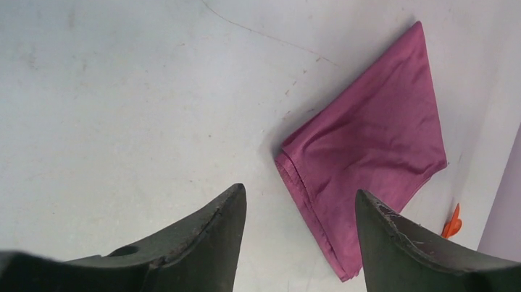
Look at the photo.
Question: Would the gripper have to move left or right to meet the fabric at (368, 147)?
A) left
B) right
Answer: B

